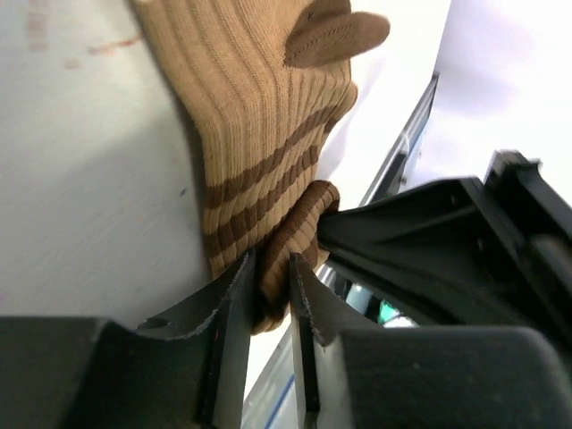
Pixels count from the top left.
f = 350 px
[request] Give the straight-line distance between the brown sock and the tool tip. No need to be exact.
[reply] Distance is 8cm.
